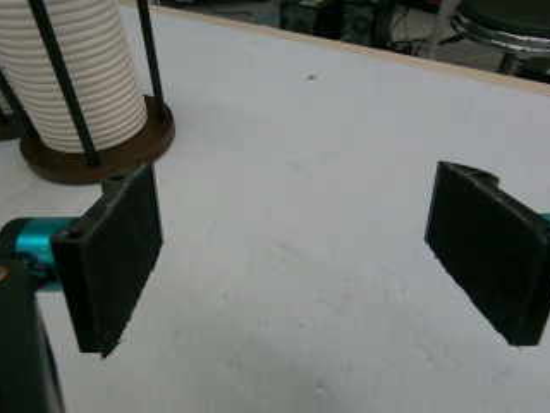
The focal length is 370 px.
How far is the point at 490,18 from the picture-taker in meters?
0.83

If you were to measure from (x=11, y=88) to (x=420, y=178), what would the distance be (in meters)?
0.27

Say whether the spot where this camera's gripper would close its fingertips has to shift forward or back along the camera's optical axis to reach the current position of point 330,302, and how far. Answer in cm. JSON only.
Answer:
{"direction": "forward", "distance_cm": 6.7}

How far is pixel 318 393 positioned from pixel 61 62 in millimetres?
203

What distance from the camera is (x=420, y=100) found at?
0.32 m

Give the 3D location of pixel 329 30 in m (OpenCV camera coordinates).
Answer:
(0.241, -0.787, 1.670)

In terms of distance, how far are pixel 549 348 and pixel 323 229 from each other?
114 mm

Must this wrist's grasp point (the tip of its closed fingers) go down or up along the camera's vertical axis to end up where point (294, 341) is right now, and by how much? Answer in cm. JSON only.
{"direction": "down", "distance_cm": 5.3}

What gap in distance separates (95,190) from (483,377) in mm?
232

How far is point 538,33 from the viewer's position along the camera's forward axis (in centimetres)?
79.5

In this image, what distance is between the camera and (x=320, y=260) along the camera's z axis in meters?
0.20

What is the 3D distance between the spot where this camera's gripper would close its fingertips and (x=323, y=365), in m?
0.08

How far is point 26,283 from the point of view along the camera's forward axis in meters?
0.06

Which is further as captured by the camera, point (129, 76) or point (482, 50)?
point (482, 50)

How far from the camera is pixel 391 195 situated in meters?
0.23

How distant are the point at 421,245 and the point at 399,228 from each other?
0.02m

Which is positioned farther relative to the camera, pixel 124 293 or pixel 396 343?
pixel 396 343

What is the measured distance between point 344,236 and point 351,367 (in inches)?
2.88

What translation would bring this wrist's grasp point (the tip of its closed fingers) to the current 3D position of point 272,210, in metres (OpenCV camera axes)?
(-0.007, -0.004, 0.112)

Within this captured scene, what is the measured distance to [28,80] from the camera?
21.1cm

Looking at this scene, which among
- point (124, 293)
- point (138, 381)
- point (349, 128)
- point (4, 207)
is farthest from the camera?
point (349, 128)

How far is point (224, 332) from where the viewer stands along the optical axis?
6.60 inches

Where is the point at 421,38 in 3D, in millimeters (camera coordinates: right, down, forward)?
(774, -883, 1980)

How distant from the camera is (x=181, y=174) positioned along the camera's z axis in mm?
248

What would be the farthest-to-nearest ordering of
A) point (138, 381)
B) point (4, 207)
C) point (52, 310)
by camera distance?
1. point (4, 207)
2. point (52, 310)
3. point (138, 381)

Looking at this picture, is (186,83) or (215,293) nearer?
(215,293)

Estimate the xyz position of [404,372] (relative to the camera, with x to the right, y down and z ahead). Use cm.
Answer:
(5.4, 6.9, 15.7)
